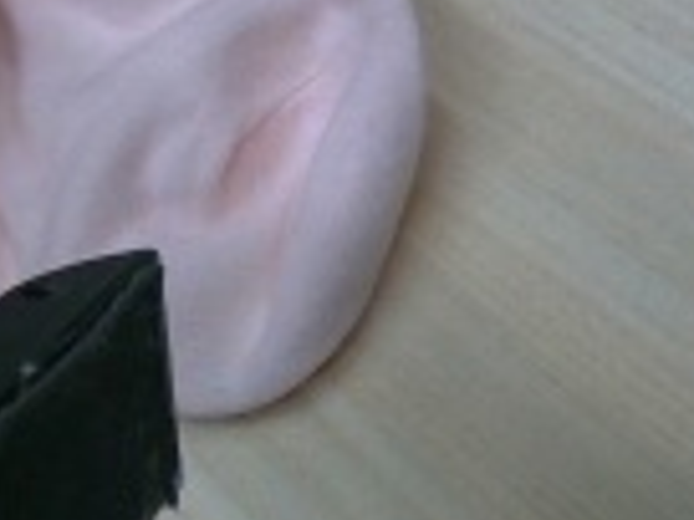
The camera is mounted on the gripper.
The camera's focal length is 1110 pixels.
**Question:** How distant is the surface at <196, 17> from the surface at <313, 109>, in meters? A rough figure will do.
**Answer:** 0.03 meters.

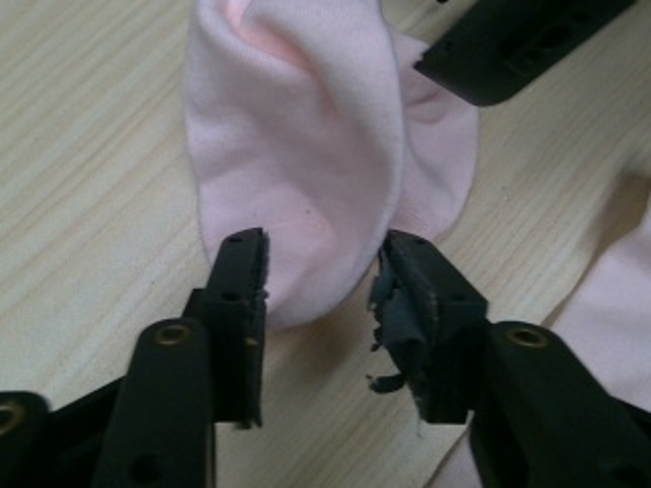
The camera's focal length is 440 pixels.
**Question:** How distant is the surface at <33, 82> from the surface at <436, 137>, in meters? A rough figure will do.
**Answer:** 0.14 meters.

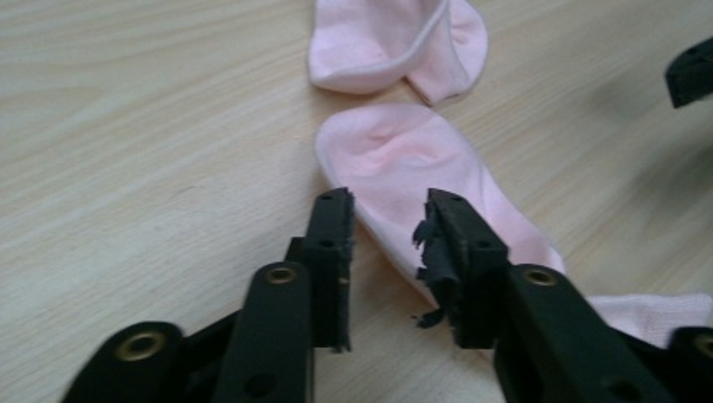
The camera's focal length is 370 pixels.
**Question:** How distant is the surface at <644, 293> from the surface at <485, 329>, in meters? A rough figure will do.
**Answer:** 0.11 meters.

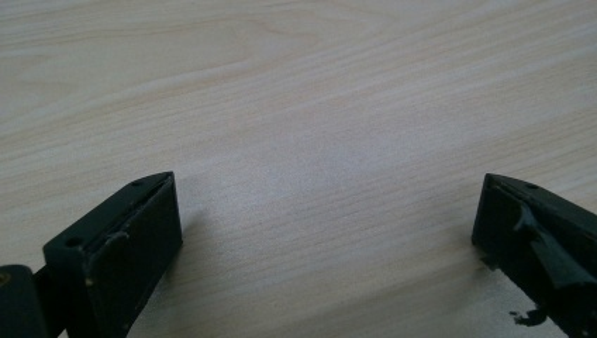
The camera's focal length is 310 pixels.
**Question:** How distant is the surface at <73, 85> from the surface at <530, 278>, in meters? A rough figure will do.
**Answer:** 0.17 meters.

